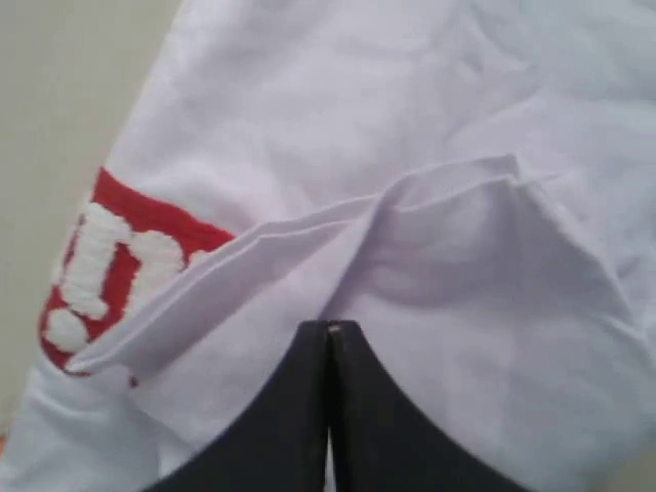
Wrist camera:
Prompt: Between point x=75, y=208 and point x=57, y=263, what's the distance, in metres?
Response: 0.030 metres

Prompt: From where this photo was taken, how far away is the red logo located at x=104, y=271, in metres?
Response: 0.198 metres

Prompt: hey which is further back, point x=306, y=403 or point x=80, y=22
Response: point x=80, y=22

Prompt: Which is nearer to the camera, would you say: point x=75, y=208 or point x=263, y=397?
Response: point x=263, y=397

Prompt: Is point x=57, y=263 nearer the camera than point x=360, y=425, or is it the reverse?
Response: point x=360, y=425

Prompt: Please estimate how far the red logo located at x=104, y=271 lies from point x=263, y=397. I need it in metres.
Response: 0.139 metres

